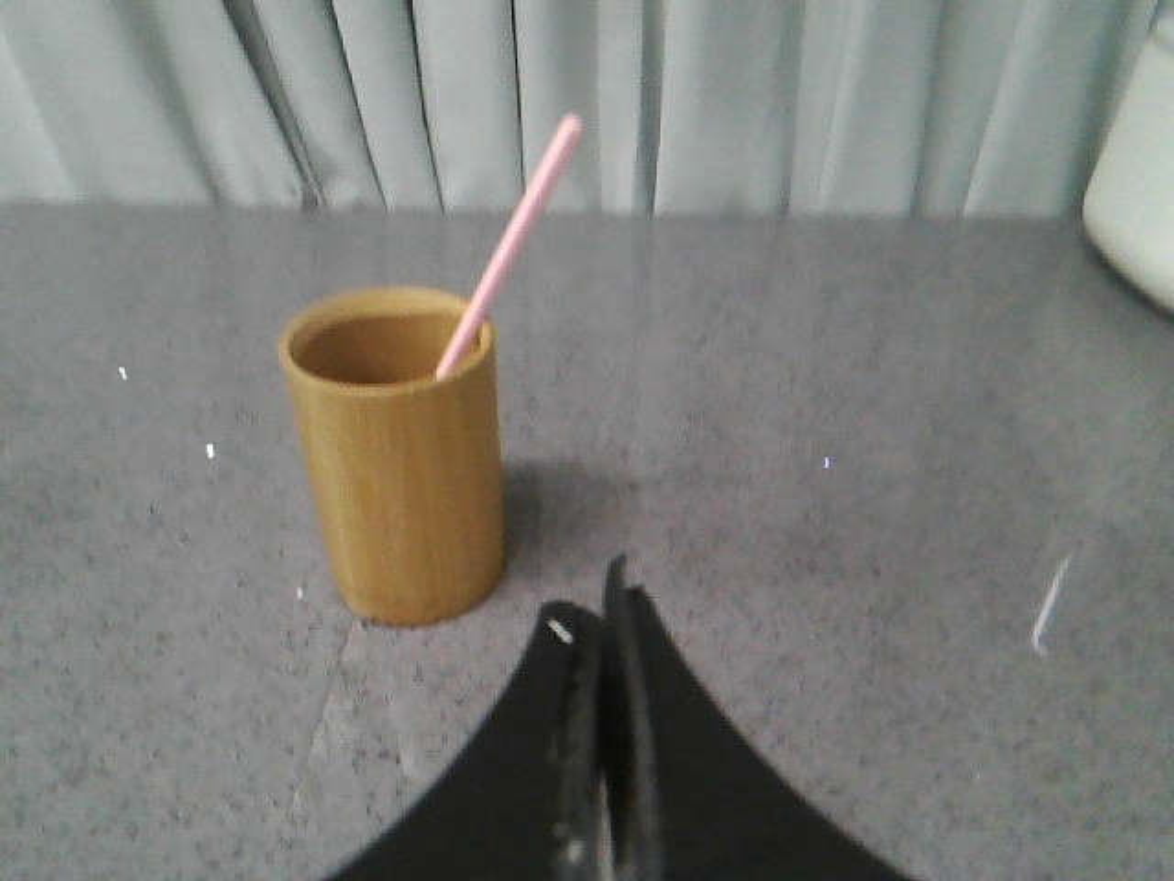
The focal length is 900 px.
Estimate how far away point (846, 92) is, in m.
0.68
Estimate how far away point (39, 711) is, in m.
0.37
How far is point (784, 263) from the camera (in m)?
0.69
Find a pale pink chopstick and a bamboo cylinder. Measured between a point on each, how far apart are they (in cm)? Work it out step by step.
Pale pink chopstick: pixel (509, 243), depth: about 34.3 cm
Bamboo cylinder: pixel (395, 454), depth: about 33.8 cm
Difference across the image: about 9.0 cm
Depth difference = 34.3 - 33.8 = 0.5 cm
Straight-line distance = sqrt(difference across the image^2 + depth difference^2) = sqrt(9.0^2 + 0.5^2) = 9.0 cm
